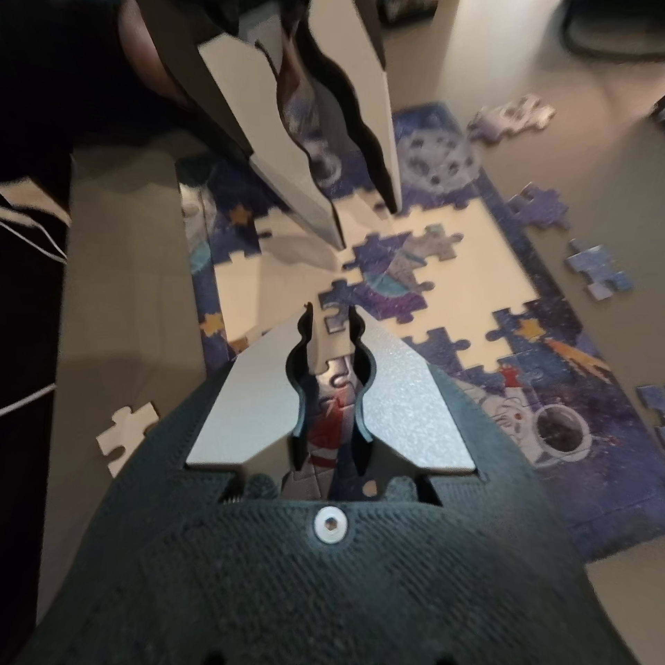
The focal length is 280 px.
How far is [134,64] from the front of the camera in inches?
6.94

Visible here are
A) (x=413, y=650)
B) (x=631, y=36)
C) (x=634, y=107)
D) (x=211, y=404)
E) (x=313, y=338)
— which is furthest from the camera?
(x=631, y=36)

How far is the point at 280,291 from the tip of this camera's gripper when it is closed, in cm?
4.1

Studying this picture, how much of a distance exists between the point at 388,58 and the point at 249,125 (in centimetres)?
20.8

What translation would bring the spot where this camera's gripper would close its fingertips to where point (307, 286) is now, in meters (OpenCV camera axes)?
(-0.016, -0.014, 0.023)

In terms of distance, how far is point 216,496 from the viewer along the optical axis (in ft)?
0.189

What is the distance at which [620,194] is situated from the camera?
193 mm

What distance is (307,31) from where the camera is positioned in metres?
0.123

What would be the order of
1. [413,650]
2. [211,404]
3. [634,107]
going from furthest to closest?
[634,107] → [211,404] → [413,650]

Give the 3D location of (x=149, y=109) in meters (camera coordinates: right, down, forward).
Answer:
(-0.159, -0.193, 0.241)

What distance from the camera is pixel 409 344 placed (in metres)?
0.161

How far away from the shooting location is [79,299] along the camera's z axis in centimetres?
17.6

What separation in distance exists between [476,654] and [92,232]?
0.871 ft

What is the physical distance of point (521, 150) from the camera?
0.208m

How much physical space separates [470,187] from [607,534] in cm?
21.0

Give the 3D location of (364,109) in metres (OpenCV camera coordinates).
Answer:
(0.016, -0.110, 0.137)

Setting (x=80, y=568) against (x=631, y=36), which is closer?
(x=80, y=568)

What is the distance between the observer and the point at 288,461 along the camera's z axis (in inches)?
2.81

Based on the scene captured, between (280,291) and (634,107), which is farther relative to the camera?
(634,107)

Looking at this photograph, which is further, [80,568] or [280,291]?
[280,291]

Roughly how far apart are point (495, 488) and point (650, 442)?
0.154m

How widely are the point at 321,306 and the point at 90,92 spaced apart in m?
0.261

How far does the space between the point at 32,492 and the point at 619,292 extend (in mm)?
348

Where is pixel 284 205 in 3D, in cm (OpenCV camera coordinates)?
(-3.3, -8.9, 19.6)

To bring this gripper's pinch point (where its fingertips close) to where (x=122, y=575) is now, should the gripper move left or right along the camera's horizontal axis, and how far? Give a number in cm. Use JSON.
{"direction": "left", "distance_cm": 3.3}

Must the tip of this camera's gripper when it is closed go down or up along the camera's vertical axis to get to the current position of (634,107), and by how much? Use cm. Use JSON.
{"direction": "up", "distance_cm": 16.3}

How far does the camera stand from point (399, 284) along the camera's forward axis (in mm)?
175
